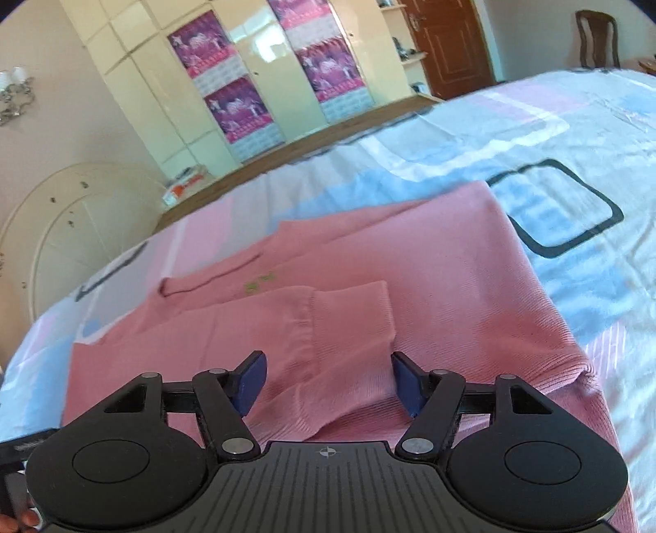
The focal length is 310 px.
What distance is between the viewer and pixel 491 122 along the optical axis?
1.015ft

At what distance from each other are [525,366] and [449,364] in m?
0.043

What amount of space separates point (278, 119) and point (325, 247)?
2.189 m

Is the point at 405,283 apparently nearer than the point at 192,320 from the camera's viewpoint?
Yes

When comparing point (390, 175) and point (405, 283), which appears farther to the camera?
point (390, 175)

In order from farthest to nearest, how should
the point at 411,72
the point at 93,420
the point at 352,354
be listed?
the point at 411,72, the point at 352,354, the point at 93,420

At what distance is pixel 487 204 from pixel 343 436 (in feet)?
0.646

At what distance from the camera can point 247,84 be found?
1.816 meters

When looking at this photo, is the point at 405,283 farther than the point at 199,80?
No

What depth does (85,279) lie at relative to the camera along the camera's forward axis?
3.533 feet

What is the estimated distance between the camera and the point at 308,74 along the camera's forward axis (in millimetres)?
1846

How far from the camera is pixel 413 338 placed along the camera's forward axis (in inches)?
6.78

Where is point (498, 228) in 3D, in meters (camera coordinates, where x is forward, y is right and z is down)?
(0.195, 0.124, -0.041)

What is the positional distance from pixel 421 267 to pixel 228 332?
15.3 centimetres

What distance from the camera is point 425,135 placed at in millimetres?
344

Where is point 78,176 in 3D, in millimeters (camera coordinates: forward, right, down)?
(1152, -1357, -591)

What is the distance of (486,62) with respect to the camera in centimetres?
220.1

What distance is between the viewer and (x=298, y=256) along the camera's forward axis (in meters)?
0.266

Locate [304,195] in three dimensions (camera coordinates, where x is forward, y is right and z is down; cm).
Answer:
(35.0, -2.9, -10.6)

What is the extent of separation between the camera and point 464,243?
201 mm

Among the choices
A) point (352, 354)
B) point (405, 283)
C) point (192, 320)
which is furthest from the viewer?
point (192, 320)

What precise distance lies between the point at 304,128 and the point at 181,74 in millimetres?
1069

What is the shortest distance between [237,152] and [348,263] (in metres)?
2.289
